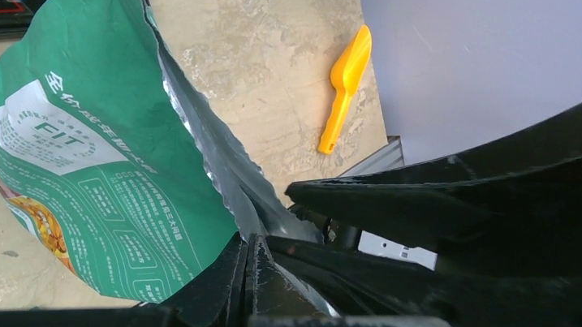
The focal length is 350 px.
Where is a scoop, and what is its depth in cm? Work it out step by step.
Pixel: (347, 70)
Edges: (318, 150), (364, 25)
Apparent span = √((364 - 318)² + (150 - 25)²) = 133 px
True span ≈ 22.8 cm
Distance from the camera = focal length · true span / apparent span = 350 · 22.8 / 133 = 60.0 cm
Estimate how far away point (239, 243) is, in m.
0.13
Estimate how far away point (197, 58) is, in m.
0.49
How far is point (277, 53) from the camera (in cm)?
56.2
